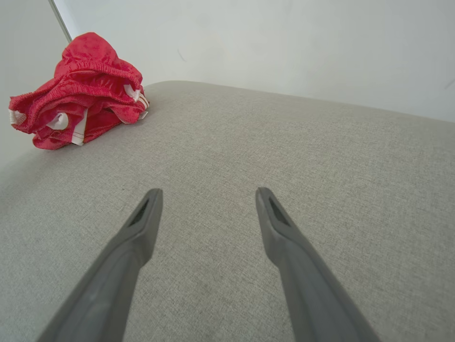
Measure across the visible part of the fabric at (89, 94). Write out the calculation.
True size ≈ 19.1 cm
Edge pixels: (35, 145), (125, 61)
Size in the image = √((125 − 35)² + (145 − 61)²) = 123 px
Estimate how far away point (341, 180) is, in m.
0.202
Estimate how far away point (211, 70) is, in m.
0.581
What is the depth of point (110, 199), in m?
0.242
